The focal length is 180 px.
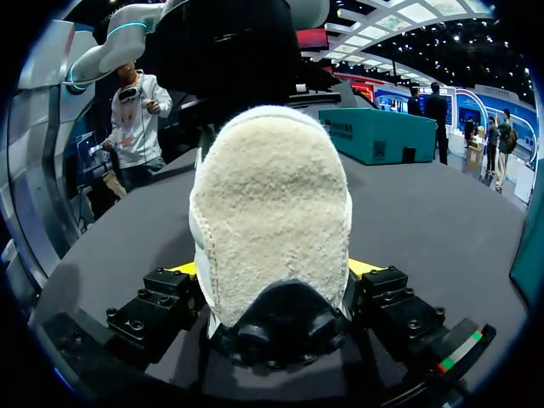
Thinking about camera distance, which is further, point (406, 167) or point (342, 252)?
point (406, 167)

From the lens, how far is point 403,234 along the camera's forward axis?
6.50 inches

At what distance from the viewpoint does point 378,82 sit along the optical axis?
13.308 feet

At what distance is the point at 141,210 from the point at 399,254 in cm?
39.2

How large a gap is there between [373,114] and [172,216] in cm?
45.4

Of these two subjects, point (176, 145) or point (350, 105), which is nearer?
point (350, 105)

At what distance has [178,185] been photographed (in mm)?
367

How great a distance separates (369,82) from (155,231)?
19.682 ft

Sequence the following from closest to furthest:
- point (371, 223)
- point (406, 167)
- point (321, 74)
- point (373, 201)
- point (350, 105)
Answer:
point (371, 223) < point (373, 201) < point (406, 167) < point (350, 105) < point (321, 74)

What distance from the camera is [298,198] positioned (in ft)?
0.199

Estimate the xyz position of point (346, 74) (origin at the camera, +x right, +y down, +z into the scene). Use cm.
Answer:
(204.1, -353.1, 409.2)

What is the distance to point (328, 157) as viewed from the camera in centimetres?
6.1

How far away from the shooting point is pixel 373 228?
185mm

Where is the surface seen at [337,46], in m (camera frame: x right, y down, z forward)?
(1.811, -4.450, 3.763)

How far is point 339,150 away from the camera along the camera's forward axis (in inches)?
21.24

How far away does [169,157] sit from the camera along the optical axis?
229.1 centimetres

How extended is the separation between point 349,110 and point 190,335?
0.541 m

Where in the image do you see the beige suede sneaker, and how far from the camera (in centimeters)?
(272, 230), 5.9 centimeters
